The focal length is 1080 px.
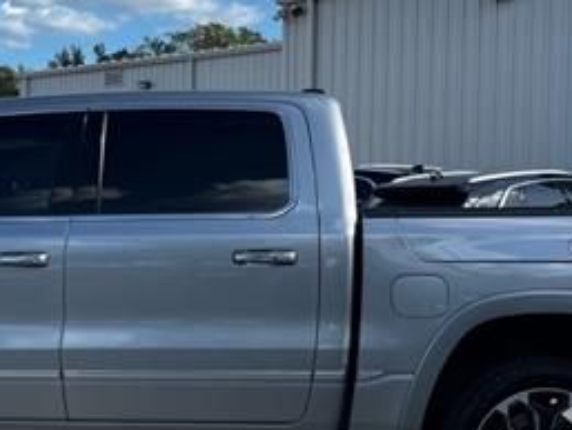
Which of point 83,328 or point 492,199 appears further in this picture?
point 492,199

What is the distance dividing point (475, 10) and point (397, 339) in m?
12.0

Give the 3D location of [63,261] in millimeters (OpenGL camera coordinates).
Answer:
(-969, -204, -4621)

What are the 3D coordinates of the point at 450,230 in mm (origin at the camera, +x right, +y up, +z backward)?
(686, -65, -4584)

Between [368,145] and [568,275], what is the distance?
1299 centimetres

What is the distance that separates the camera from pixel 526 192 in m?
9.79

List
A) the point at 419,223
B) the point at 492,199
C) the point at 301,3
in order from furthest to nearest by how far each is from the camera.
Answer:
the point at 301,3, the point at 492,199, the point at 419,223

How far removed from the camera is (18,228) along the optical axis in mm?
4685

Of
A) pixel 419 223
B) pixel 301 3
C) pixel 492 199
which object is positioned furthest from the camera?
pixel 301 3

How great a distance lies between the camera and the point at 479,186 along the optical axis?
894 centimetres

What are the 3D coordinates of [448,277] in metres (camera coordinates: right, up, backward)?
(0.67, -0.26, -4.56)

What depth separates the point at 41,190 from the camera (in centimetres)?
478

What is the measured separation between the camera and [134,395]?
4.64 metres

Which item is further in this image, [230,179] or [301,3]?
[301,3]

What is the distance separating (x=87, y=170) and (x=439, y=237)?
158cm

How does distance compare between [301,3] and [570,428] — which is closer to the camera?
[570,428]

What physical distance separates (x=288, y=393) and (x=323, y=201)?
836mm

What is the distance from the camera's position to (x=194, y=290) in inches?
181

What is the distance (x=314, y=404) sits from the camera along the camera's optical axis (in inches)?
183

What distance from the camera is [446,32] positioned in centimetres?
1624

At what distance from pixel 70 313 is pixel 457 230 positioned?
1.69m

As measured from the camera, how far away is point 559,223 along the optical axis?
4.58 m

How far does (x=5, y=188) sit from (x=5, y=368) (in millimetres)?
811
